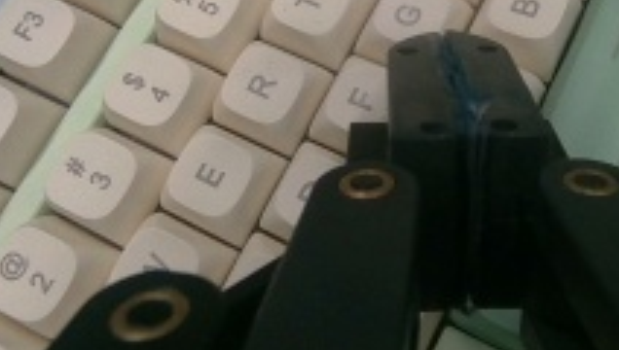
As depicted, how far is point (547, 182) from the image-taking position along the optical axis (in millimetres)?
74

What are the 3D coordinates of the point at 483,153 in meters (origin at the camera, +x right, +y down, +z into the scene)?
(0.023, -0.003, 0.080)

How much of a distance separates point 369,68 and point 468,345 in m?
0.051

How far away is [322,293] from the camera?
0.204 ft

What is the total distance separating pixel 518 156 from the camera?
3.10 inches

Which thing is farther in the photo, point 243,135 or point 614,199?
point 243,135

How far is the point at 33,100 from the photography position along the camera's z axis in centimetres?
12.8

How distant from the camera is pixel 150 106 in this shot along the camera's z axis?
0.120 metres

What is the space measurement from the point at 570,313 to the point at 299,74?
0.215 feet

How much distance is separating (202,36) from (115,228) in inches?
1.49

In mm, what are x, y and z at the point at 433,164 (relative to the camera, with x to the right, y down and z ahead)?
(16, -1, 81)

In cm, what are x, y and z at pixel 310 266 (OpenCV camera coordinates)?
(0.0, 0.9, 6.6)

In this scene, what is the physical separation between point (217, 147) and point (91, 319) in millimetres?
55

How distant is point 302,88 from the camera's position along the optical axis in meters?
0.117

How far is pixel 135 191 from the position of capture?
119 millimetres

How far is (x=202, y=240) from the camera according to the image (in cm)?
11.5

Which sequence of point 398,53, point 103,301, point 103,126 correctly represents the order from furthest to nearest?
point 103,126, point 398,53, point 103,301

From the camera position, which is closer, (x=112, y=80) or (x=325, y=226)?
(x=325, y=226)

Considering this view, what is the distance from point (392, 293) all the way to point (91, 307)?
3.0 cm

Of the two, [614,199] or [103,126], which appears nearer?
[614,199]

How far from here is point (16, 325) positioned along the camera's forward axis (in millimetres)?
119

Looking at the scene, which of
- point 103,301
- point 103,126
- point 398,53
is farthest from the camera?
point 103,126

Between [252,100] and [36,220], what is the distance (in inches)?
1.70
